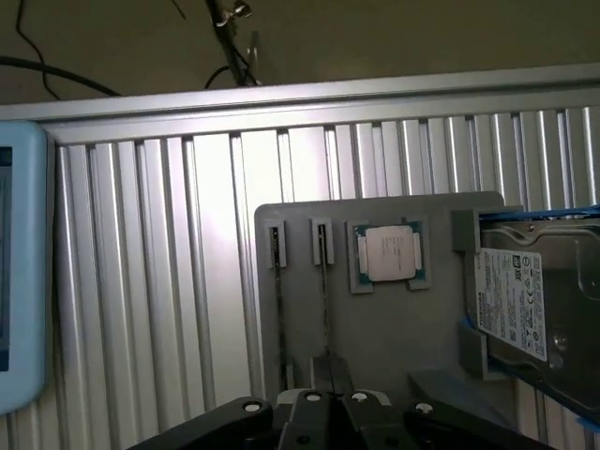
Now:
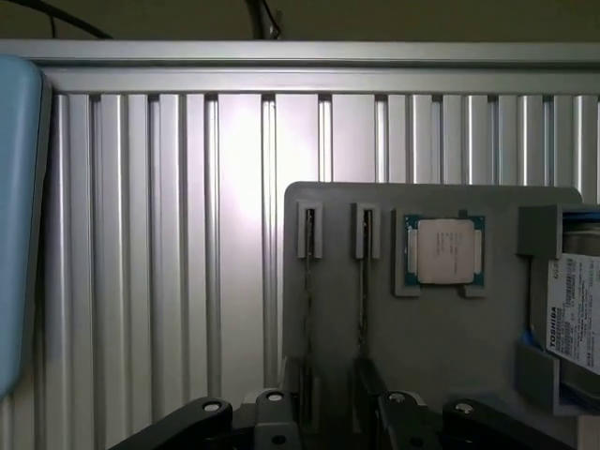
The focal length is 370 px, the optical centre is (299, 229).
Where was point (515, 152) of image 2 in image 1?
[445, 164]
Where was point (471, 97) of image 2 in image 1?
[404, 121]
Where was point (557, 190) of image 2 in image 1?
[481, 195]
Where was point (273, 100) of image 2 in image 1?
[239, 137]
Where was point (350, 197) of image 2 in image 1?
[308, 214]
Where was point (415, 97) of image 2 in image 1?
[358, 125]
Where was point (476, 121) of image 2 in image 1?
[411, 141]
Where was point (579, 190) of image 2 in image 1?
[502, 193]
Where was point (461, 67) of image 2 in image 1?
[395, 97]
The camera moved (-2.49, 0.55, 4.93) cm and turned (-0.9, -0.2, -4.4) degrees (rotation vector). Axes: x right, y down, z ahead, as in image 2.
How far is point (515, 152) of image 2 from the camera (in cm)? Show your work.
In image 1: (445, 164)
Lens distortion: small
With the camera's turn undone = (445, 164) rotated by (0.9, 0.2, 4.4) degrees = (452, 169)
Shift in x = 452 - 515 = -63 px
Pixels from centre = 452 - 299 = 153 px
Depth = (focal length * move right - pixels from centre * move ahead) / shift = (370 * (-2.49) - 153 * 4.93) / (-63) = (-921.3 - 754.29) / (-63) = -1675.59 / (-63) = 26.6 cm
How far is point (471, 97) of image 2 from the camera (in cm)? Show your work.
In image 1: (404, 121)
Lens distortion: small
With the camera's turn undone = (404, 121) rotated by (0.9, 0.2, 4.4) degrees = (414, 123)
Shift in x = 414 - 471 = -57 px
Pixels from centre = 414 - 299 = 115 px
Depth = (focal length * move right - pixels from centre * move ahead) / shift = (370 * (-2.49) - 115 * 4.93) / (-57) = (-921.3 - 566.95) / (-57) = -1488.25 / (-57) = 26.1 cm
